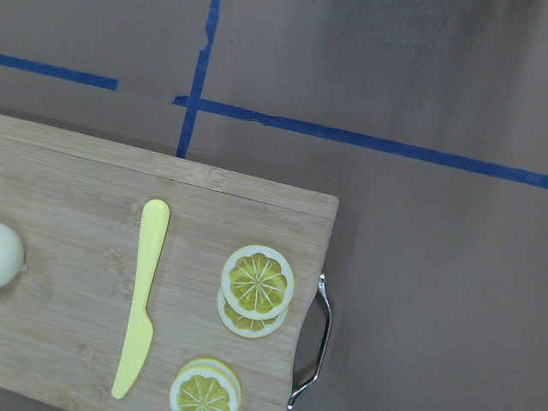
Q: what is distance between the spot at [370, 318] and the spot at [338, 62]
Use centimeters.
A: 21.4
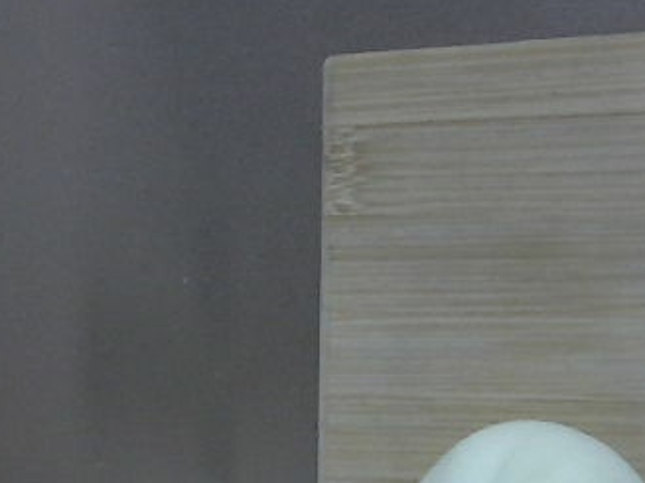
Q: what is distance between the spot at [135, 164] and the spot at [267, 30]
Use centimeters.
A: 5.3
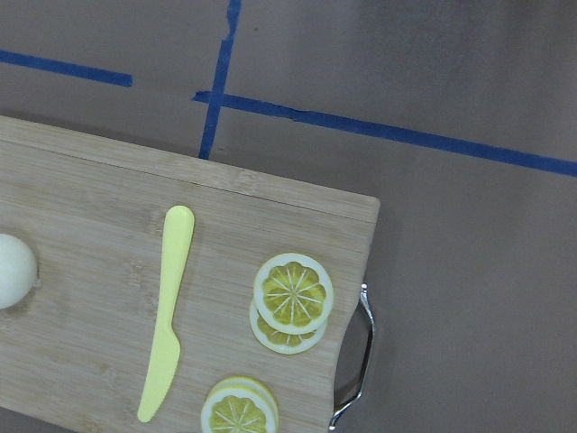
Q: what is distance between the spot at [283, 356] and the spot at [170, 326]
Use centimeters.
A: 9.1
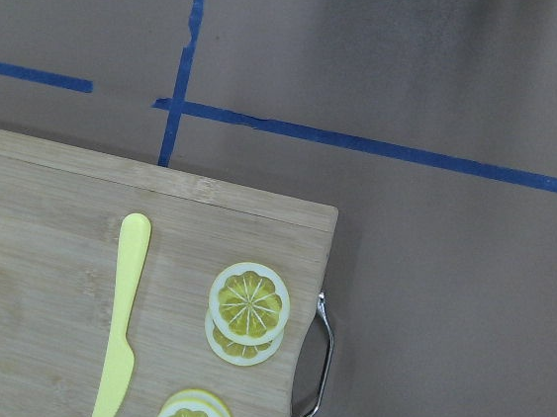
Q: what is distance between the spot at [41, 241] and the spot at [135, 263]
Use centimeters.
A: 8.1
